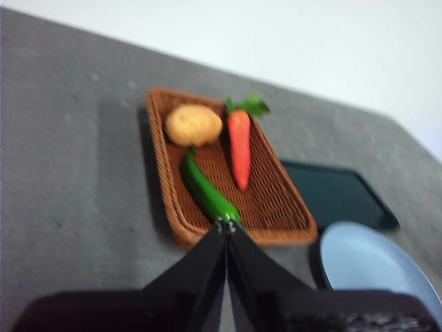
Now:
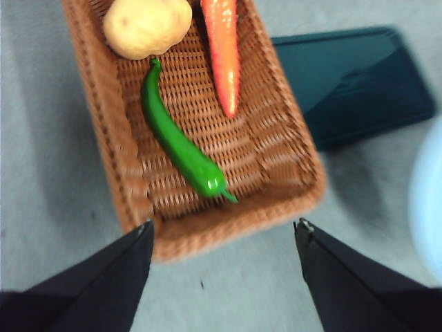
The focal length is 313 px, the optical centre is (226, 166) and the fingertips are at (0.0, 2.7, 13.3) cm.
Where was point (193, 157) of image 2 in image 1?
[217, 196]
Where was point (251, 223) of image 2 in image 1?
[261, 235]
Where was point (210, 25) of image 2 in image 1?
[232, 133]
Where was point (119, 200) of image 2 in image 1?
[168, 197]
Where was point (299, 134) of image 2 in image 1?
[294, 195]
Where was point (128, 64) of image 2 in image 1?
[173, 148]
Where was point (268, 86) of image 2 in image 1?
[271, 169]
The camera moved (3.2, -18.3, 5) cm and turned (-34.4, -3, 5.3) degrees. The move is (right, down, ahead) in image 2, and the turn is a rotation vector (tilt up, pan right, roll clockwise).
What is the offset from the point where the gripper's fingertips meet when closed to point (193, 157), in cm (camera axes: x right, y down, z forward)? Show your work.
Same point in image 1: (217, 196)
Lens distortion: small
With the camera's turn undone = (217, 196) rotated by (34.4, 3, -5.3) degrees = (227, -7)
Parallax in y = -7 - 157 = -164 px
Pixels from centre = -7 - 166 = -173 px
Depth = (focal length · move down - pixels from centre · move ahead) / parallax = (313 · (-18.3) - (-173) · 5) / (-164) = (-5727.9 - (-865)) / (-164) = -4862.9 / (-164) = 29.7 cm
Right of the camera = (x - centre x) · depth / focal length = (193 - 226) · 29.7 / 313 = -3.1 cm
Down from the camera = (y - centre y) · depth / focal length = (157 - 166) · 29.7 / 313 = -0.9 cm
From the fingertips = (right, down, depth) - fingertips = (-3.1, -0.9, 29.7) - (0.0, 2.7, 13.3) = (-3.1, -3.6, 16.4) cm
If I closed now, would that point be between the fingertips? no
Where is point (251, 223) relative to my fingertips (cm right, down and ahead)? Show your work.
Same point in image 1: (261, 235)
Lens distortion: small
With the camera's turn undone = (261, 235) rotated by (34.4, 3, -5.3) degrees = (278, 35)
Parallax in y = 35 - 223 = -188 px
Pixels from centre = 35 - 166 = -131 px
Depth = (focal length · move down - pixels from centre · move ahead) / parallax = (313 · (-18.3) - (-131) · 5) / (-188) = (-5727.9 - (-655)) / (-188) = -5072.9 / (-188) = 27.0 cm
Right of the camera = (x - centre x) · depth / focal length = (251 - 226) · 27.0 / 313 = 2.2 cm
Down from the camera = (y - centre y) · depth / focal length = (223 - 166) · 27.0 / 313 = 4.9 cm
From the fingertips = (right, down, depth) - fingertips = (2.2, 4.9, 27.0) - (0.0, 2.7, 13.3) = (2.2, 2.2, 13.7) cm
If I closed now, would that point be between the fingertips? no
